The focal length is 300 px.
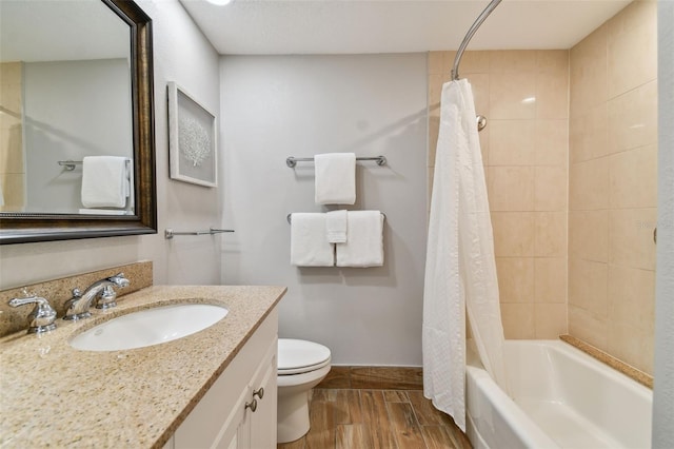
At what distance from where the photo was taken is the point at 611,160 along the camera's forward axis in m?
1.60

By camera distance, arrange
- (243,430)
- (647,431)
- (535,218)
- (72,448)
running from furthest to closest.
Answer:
(535,218) → (647,431) → (243,430) → (72,448)

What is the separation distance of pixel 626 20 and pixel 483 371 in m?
1.93

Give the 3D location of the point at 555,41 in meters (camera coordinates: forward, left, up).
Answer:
(1.83, -1.34, 1.12)

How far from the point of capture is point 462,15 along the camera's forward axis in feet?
5.28

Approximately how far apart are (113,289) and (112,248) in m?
0.17

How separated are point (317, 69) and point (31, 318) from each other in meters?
1.89

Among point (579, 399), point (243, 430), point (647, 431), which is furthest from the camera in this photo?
point (579, 399)

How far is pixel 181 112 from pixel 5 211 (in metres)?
0.95

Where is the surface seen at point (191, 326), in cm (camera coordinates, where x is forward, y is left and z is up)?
(101, 49, -34)

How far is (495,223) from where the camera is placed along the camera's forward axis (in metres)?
1.94

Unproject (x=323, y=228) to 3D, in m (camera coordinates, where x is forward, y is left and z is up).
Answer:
(1.91, 0.08, -0.02)

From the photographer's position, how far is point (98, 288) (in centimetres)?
87

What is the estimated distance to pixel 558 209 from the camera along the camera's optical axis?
1914 mm

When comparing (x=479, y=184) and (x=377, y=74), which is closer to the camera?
(x=479, y=184)

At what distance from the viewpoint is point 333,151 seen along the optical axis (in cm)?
200

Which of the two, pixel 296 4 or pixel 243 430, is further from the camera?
pixel 296 4

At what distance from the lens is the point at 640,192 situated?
143 centimetres

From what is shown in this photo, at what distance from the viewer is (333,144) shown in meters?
2.00

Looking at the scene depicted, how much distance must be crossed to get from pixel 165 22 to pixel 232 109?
0.66m

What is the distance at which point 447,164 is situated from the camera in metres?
1.60

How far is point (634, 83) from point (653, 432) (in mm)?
1784
